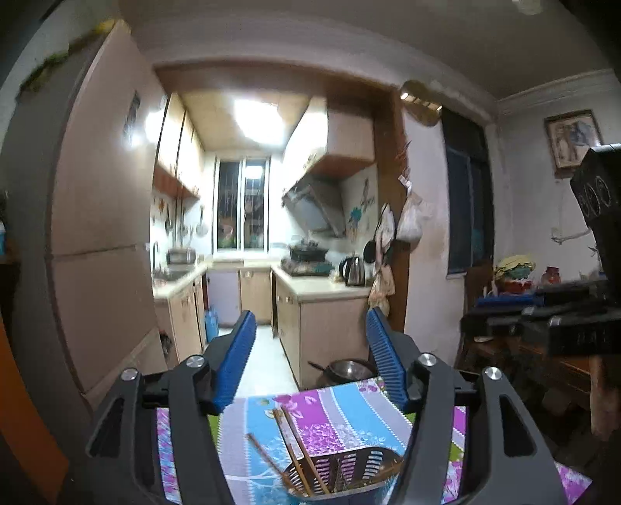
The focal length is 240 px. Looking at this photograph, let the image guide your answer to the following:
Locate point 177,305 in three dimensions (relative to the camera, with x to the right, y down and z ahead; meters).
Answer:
(-0.888, 0.322, 1.378)

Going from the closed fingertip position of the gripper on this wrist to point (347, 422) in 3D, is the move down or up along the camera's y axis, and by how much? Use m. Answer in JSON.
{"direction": "down", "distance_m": 0.349}

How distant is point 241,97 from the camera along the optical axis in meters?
1.660

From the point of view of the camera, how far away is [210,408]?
62 mm

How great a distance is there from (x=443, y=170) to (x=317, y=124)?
0.949 metres

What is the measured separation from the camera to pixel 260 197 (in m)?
3.290

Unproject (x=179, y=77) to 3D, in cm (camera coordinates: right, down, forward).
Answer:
(-76.9, -103.8, 92.7)

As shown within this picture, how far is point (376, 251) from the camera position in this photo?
1374 millimetres

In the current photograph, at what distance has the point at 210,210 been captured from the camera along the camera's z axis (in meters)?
2.970

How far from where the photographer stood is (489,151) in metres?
1.630

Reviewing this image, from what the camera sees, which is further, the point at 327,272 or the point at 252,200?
the point at 252,200

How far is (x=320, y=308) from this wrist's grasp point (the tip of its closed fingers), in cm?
136.9

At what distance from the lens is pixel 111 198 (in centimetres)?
51.6

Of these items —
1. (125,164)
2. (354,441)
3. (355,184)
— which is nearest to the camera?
(354,441)

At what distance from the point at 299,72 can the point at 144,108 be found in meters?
0.863

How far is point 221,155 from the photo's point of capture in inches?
117.12

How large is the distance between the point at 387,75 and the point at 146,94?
1387 mm

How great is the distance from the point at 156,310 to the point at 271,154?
2667 mm

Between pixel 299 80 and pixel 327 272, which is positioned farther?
pixel 327 272

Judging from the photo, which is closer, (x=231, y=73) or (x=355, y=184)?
(x=231, y=73)

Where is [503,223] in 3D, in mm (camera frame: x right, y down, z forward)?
(1776, -303, 1658)

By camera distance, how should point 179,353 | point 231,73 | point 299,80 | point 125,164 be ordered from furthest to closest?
point 179,353
point 299,80
point 231,73
point 125,164

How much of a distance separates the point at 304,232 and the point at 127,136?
2708 mm

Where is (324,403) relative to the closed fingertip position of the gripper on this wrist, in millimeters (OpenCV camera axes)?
(33, 345, 407)

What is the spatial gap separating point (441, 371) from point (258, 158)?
3.502m

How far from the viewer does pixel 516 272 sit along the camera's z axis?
1.395m

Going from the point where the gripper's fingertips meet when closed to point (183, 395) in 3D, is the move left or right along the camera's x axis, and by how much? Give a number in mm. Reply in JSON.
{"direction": "left", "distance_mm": 40}
